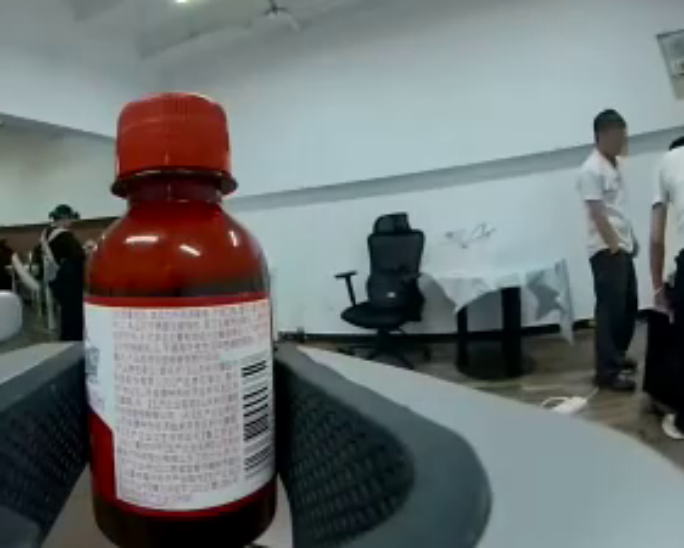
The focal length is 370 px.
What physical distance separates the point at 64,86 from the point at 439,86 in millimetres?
3645

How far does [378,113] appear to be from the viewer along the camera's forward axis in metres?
3.624

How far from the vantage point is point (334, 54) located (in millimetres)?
3567

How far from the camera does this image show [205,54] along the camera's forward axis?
3.818 meters

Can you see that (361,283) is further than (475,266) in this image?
Yes

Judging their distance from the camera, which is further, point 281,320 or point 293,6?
point 281,320

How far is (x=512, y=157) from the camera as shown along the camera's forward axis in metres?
3.482

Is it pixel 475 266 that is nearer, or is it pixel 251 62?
pixel 475 266

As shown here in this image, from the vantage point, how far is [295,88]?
12.215ft

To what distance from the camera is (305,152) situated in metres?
3.847

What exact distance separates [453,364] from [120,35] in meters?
4.782

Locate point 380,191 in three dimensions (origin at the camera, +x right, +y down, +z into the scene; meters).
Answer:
(0.404, -0.793, 3.814)

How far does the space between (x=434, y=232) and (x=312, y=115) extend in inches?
66.03

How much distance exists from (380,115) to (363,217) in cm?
102.2

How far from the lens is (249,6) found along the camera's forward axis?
3.194 meters

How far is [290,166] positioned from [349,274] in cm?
131.2

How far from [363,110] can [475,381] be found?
256.1cm

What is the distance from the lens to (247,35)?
12.040 ft

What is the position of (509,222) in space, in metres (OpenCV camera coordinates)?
(1.557, -0.404, 3.633)

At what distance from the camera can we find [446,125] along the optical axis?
3529 mm

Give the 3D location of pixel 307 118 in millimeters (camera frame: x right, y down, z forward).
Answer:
(-283, -1610, 3765)
